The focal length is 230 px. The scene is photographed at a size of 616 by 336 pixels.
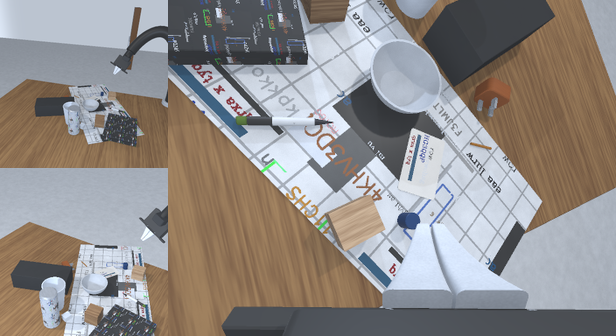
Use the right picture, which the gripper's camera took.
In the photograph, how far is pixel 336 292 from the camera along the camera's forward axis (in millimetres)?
244

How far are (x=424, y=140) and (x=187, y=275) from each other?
0.283 metres

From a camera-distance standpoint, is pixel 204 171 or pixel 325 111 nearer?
pixel 204 171

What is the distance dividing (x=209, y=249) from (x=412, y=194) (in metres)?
0.214

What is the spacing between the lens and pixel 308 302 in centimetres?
23.3

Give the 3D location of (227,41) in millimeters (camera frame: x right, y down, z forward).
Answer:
(-158, -122, 222)

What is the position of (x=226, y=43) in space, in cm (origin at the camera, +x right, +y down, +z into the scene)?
(-15.9, -11.9, 22.1)

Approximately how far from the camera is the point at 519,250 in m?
1.298

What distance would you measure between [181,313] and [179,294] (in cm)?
1.6

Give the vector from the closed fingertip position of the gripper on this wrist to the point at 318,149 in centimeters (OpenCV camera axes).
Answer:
(-10.0, -5.0, 15.4)

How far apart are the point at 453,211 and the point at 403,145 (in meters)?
0.113

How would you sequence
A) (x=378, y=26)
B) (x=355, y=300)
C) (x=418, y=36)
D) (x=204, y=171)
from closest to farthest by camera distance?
1. (x=204, y=171)
2. (x=355, y=300)
3. (x=378, y=26)
4. (x=418, y=36)

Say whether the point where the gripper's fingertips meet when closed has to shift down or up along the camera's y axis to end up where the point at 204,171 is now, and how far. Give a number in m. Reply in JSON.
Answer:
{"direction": "up", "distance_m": 0.025}

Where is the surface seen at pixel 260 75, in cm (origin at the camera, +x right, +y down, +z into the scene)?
(-14.3, -10.0, 25.0)

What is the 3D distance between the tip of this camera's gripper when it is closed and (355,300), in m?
0.192

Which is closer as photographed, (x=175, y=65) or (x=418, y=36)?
(x=175, y=65)

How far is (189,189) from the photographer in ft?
0.698

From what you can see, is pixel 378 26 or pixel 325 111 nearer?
pixel 325 111

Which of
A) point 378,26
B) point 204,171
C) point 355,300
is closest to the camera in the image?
point 204,171

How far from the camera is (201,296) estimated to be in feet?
0.666

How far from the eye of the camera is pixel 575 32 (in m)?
0.513

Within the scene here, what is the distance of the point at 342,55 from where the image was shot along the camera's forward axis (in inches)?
11.44

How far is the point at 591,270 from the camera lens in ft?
4.881

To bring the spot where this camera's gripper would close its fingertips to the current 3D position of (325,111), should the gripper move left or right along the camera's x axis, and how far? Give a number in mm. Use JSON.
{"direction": "left", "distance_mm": 95}

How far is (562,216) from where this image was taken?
1.475 m

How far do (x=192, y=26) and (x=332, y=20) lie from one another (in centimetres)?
14.3

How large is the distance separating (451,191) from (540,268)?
138.9 cm
